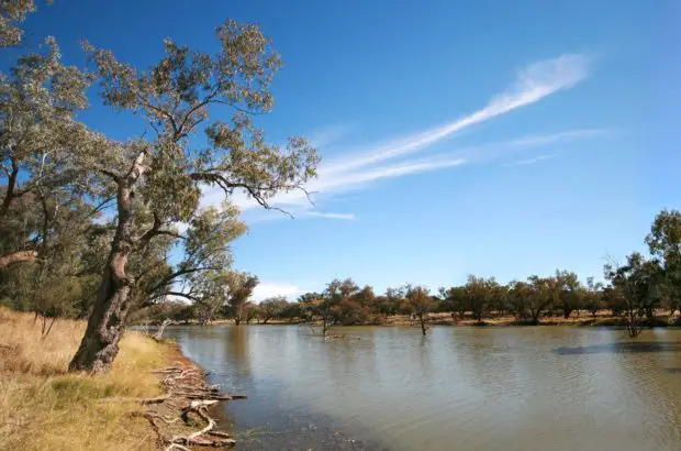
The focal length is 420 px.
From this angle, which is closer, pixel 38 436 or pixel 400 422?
pixel 38 436

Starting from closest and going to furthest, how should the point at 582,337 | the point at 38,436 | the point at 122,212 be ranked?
the point at 38,436 → the point at 122,212 → the point at 582,337

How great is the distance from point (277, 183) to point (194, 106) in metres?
3.97

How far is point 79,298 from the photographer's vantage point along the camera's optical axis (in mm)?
26188

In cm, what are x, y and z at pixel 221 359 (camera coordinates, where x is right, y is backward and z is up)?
(-941, -3309, -1054)

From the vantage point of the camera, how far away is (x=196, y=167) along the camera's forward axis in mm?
13984

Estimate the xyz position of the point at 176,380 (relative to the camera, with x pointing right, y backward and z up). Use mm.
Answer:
(-7186, -18344, -6753)

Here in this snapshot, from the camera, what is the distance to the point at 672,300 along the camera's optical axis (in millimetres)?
52406

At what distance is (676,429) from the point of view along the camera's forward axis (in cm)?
1234

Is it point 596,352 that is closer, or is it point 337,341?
point 596,352

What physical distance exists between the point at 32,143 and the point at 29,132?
0.48 m

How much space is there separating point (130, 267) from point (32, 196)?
33.0ft

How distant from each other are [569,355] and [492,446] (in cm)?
2200

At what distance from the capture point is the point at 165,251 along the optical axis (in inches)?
1175

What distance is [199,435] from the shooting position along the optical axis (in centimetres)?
1058

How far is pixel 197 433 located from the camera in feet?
34.0

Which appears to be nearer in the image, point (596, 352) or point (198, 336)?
point (596, 352)

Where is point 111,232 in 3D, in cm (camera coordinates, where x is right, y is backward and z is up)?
(-1642, -3005, -51)

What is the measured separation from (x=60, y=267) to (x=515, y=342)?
1514 inches

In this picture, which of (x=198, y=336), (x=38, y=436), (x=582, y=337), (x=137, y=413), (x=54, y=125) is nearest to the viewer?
(x=38, y=436)

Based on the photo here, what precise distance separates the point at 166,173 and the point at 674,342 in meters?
44.2

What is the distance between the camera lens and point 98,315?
11.8 meters

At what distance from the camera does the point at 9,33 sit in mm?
14500
